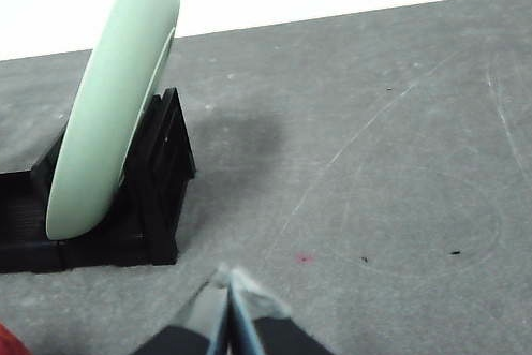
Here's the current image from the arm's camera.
**Do we move right or left to line up with the green plate at [116, 108]?
A. right B. left**
B

**Looking through the wrist camera, do I go up or down to face the green plate at [116, 108] head-on?
A. down B. up**
B

**How far does the arm still need to advance before the fingertips are even with the green plate at [116, 108]?
A. 0.121 meters B. 0.065 meters**
A

